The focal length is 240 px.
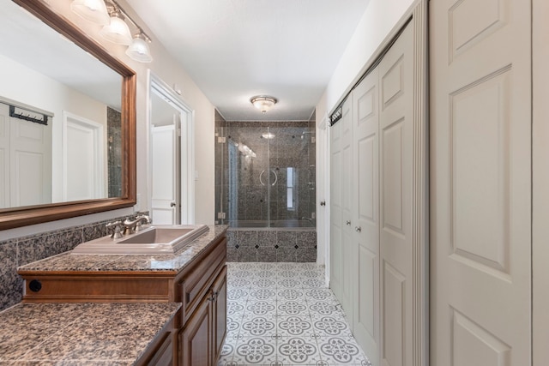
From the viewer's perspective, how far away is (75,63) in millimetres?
1220

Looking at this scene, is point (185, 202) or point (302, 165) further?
point (302, 165)

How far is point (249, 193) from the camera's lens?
4.48 meters

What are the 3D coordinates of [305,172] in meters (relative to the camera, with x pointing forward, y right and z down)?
(4.31, 0.55, -0.18)

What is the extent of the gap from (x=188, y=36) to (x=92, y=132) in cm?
108

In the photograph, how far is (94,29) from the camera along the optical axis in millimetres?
1308

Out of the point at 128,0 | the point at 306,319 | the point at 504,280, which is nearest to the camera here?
the point at 504,280

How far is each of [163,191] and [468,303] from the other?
9.40ft

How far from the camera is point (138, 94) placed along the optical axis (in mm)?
1678

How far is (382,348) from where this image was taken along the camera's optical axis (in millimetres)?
1443

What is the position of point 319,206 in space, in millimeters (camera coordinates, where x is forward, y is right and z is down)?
(3578, 659, 339)

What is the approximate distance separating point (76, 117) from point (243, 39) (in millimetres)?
1314

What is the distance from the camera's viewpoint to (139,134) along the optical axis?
171cm

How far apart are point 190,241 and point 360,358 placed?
56.2 inches

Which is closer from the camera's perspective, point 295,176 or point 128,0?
point 128,0

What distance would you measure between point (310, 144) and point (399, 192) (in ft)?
9.64

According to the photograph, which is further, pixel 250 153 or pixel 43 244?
pixel 250 153

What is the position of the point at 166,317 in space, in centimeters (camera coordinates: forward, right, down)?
(76, -34, 42)

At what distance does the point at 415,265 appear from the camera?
1.06m

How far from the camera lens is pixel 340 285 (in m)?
2.34

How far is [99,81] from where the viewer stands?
1.37 m

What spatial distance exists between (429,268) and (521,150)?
586mm

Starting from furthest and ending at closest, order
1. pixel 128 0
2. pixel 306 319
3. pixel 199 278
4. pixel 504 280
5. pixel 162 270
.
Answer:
pixel 306 319
pixel 128 0
pixel 199 278
pixel 162 270
pixel 504 280
